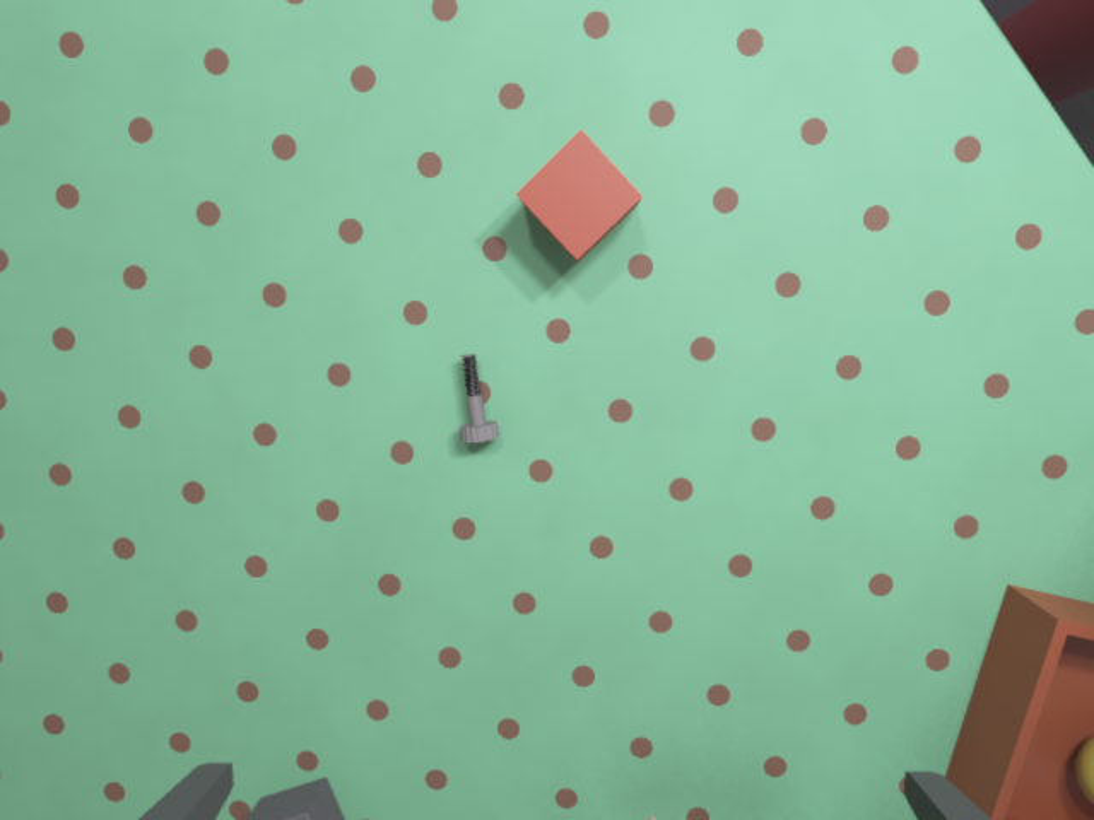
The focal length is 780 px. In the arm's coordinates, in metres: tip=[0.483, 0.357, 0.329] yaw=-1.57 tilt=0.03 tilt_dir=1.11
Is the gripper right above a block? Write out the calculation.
Block: pixel (580, 195)
Going straight down, the gripper lands at: (581, 418)
Offset right in the image ≈ -0.001 m
Offset up in the image ≈ 0.105 m
Image right, in the arm's axes = (cos(yaw), sin(yaw)) = (cos(-1.57), sin(-1.57)) = (0.001, -1.000)
Image up, in the arm's axes = (-sin(yaw), cos(yaw)) = (1.000, 0.001)
Move = offset right × image right + offset up × image up = -0.001 × (0.001, -1.000) + 0.105 × (1.000, 0.001) = (0.105, 0.001) m
Goal = tip + move = (0.483, 0.357) + (0.105, 0.001) = (0.588, 0.358) m
Length of the move = √(0.105² + 0.001²) = 0.105 m
Lined up (within 0.02 m)? 0.105 ≥ 0.02, so no
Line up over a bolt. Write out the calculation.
Bolt: pixel (476, 407)
Going straight down, the gripper lands at: (581, 418)
Offset right in the image ≈ -0.052 m
Offset up in the image ≈ 0.007 m
Image right, in the arm's axes = (cos(yaw), sin(yaw)) = (cos(-1.57), sin(-1.57)) = (0.001, -1.000)
Image up, in the arm's axes = (-sin(yaw), cos(yaw)) = (1.000, 0.001)
Move = offset right × image right + offset up × image up = -0.052 × (0.001, -1.000) + 0.007 × (1.000, 0.001) = (0.007, 0.052) m
Goal = tip + move = (0.483, 0.357) + (0.007, 0.052) = (0.490, 0.409) m
Length of the move = √(0.007² + 0.052²) = 0.052 m
Lined up before moving (within 0.02 m)? 0.052 ≥ 0.02, so no
